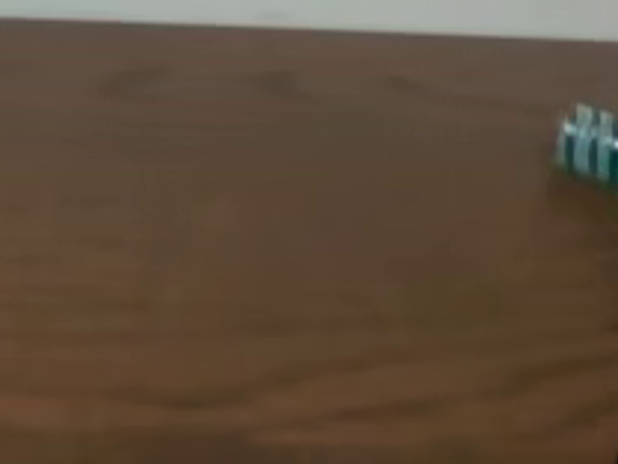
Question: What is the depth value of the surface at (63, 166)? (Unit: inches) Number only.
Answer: 18

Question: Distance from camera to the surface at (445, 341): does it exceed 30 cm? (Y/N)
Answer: Y

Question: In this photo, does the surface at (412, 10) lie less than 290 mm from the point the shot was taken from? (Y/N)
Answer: N

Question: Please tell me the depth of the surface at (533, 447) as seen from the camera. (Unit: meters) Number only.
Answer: 0.35

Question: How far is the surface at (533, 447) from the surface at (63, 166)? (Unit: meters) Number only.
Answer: 0.24

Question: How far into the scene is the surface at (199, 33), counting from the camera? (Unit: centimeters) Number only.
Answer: 59

